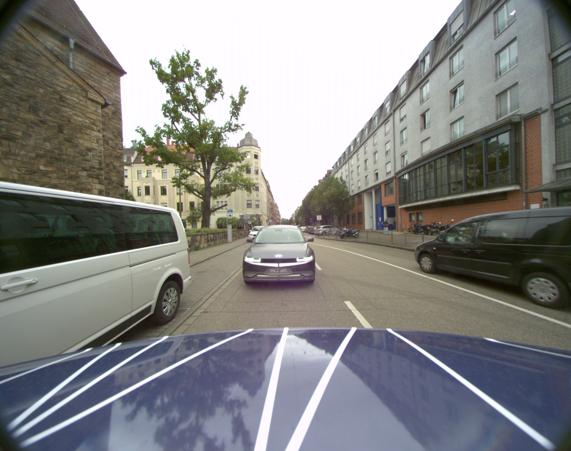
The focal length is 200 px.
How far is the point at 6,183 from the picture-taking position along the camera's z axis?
241 inches

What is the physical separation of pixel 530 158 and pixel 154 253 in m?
18.6

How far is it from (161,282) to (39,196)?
24.7 ft

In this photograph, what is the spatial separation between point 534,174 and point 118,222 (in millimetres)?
18659

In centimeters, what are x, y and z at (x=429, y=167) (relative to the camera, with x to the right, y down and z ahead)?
(1306, -547, 1827)

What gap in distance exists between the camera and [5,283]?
4.63 ft

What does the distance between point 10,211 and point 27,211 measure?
10 cm

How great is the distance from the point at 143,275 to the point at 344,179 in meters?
48.7

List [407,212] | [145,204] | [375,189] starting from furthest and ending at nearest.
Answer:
1. [145,204]
2. [375,189]
3. [407,212]

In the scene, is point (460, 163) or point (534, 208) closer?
point (534, 208)

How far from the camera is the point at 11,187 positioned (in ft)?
20.3

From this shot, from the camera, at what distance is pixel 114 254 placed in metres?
2.37

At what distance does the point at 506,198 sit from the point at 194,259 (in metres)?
19.2

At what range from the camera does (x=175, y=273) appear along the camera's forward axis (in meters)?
3.54

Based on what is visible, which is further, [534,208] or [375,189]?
[375,189]

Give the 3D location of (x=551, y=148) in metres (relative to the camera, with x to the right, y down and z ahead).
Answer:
(14.15, -4.26, 10.72)

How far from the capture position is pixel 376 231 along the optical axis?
2982cm

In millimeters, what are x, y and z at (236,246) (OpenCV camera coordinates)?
(-4225, 1539, 16720)

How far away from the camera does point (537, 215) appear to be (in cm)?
1127

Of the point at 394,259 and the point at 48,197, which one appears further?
the point at 394,259

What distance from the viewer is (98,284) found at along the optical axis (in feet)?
6.83

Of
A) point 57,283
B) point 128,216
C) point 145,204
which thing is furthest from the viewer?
point 145,204

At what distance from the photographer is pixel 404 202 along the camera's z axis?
22809 mm
